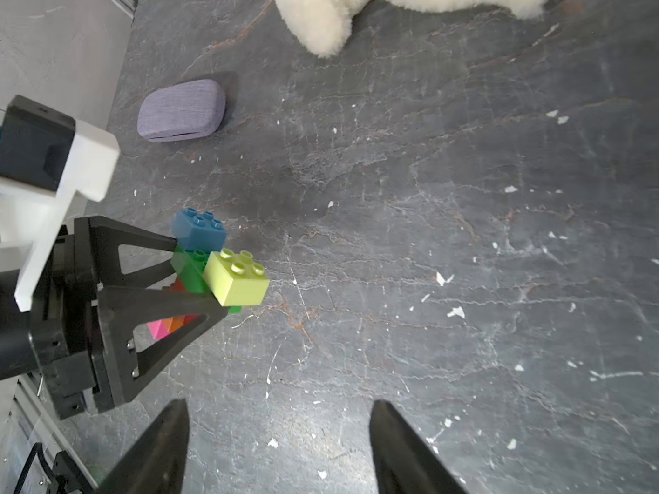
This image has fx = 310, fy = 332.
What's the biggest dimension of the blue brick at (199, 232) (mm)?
Estimated 43 millimetres.
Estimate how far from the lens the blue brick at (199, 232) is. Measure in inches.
I'd say 9.2 inches.
